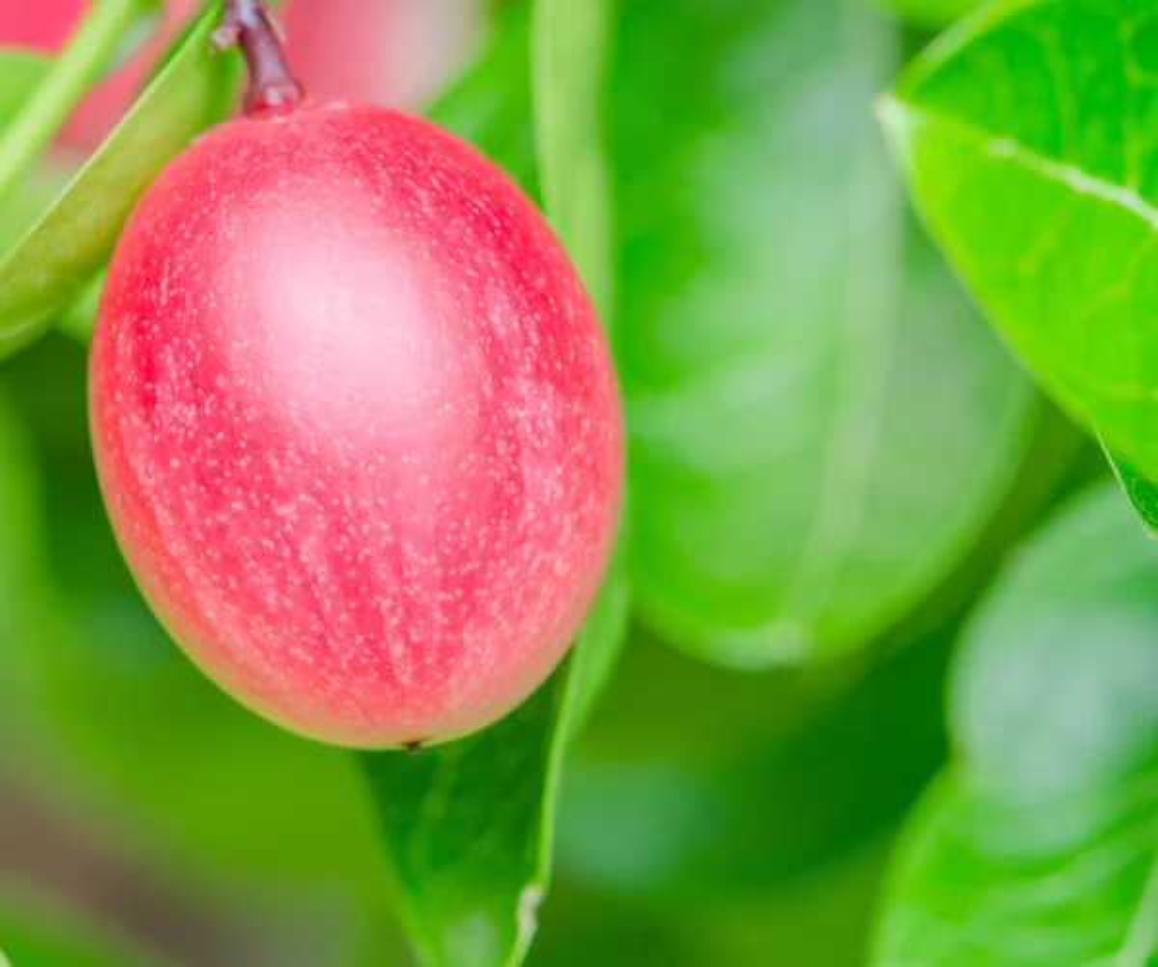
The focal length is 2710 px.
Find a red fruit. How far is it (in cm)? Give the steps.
Location: (358, 425)
Endpoints: (276, 118), (439, 738)
Apparent size = √((439 − 276)² + (738 − 118)²) = 641 px
Actual size ≈ 2.3 cm
Distance = focal length × actual size ÷ apparent size = 2710 × 2.3 ÷ 641 = 9.7 cm
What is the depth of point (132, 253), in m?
0.100
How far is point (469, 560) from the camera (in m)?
0.097
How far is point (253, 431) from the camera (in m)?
0.096
